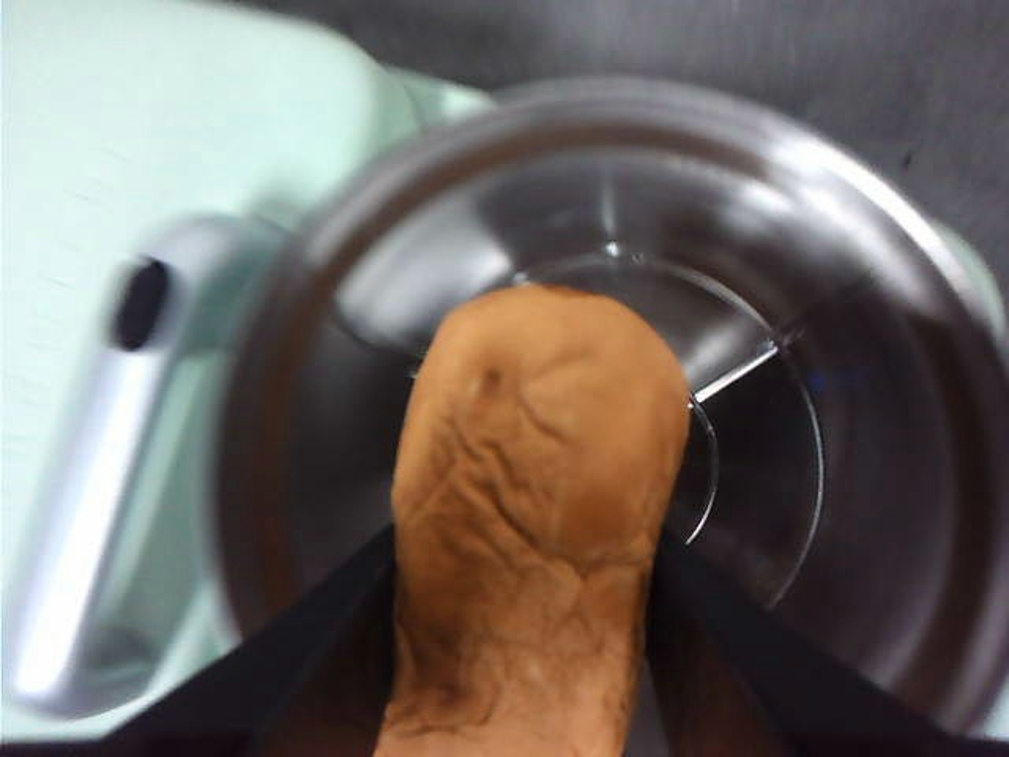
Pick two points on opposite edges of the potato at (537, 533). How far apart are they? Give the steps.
Real size ≈ 4.0 cm
Edges: (392, 509), (655, 553)
Size in pixels = √((655 - 392)² + (553 - 509)²) = 267 px
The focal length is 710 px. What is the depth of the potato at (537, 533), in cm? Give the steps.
Depth = focal length × real size / size in pixels = 710 × 4.0 / 267 = 10.6 cm
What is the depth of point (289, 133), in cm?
20.5
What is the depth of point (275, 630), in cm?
8.6
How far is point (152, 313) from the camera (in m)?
0.17
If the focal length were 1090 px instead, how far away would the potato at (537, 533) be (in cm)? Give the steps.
Depth = focal length × real size / size in pixels = 1090 × 4.0 / 267 = 16.3 cm
